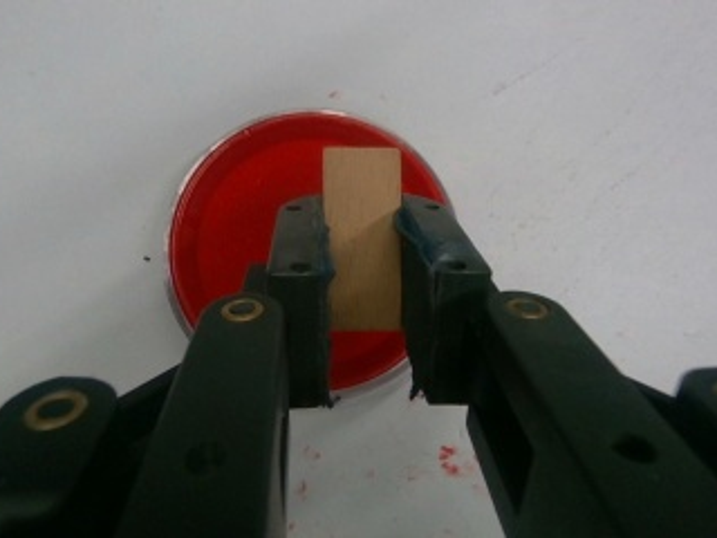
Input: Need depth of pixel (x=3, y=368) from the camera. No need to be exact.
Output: Maybe 5 in.
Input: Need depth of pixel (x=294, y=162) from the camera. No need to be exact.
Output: Maybe 5 in.
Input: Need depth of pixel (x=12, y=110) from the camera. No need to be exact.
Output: Maybe 5 in.
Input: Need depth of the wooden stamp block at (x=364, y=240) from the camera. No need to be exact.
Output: Maybe 4 in.
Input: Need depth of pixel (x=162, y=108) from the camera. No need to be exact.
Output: Maybe 6 in.
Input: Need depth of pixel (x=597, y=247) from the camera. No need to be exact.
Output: Maybe 6 in.
